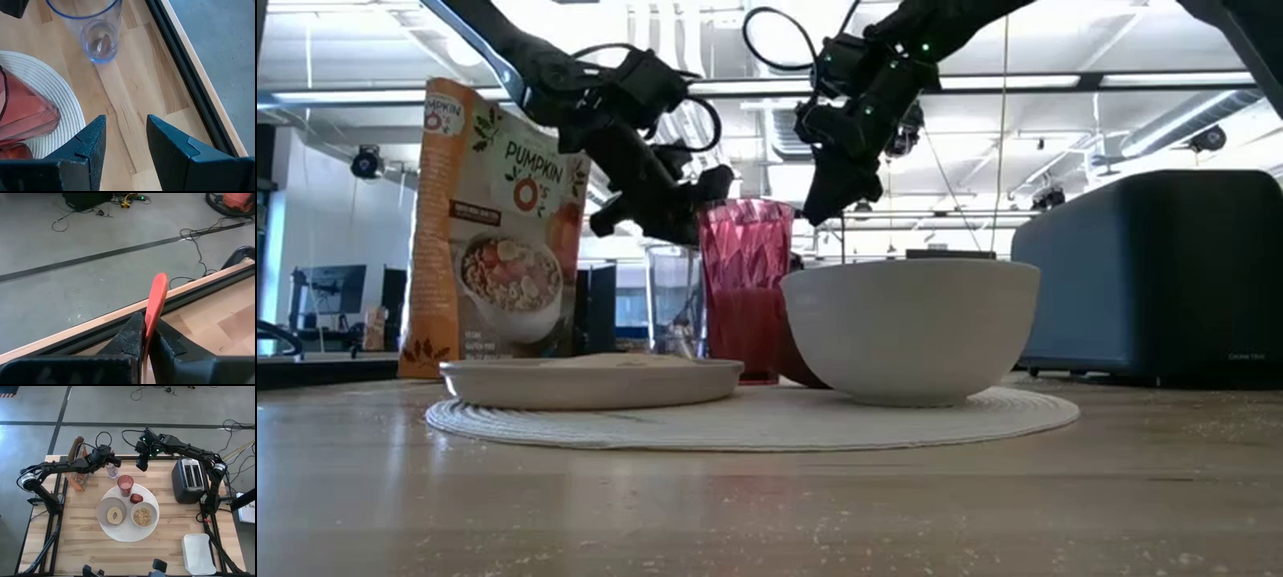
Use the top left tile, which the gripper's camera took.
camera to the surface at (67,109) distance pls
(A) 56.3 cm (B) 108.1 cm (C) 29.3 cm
(C)

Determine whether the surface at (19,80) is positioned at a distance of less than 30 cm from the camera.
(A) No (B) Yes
(B)

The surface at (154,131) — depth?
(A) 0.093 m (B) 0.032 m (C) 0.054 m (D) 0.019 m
(A)

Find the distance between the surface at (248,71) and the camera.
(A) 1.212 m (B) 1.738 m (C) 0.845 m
(A)

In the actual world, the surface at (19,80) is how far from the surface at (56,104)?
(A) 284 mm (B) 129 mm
(B)

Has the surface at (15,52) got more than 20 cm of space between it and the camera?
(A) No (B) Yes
(B)

